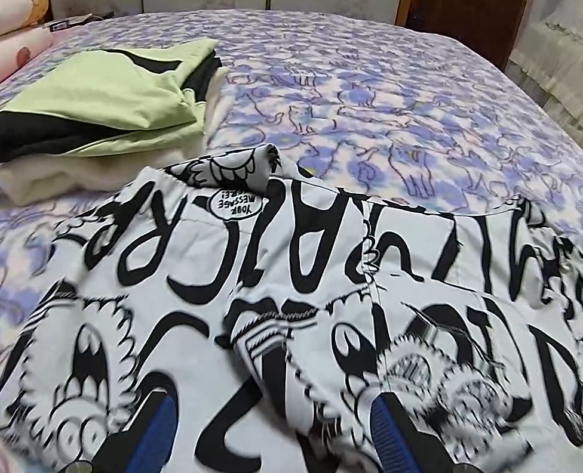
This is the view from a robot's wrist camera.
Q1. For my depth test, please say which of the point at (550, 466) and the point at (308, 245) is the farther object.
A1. The farther one is the point at (308, 245).

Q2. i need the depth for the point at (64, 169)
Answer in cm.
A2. Its depth is about 36.1 centimetres.

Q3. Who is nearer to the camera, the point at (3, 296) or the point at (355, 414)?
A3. The nearer one is the point at (355, 414).

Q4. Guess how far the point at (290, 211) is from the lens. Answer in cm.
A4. The point at (290, 211) sits about 31.5 centimetres away.

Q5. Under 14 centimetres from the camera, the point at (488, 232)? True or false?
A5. false

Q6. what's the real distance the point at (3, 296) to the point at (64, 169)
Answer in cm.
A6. Just about 16.0 centimetres.

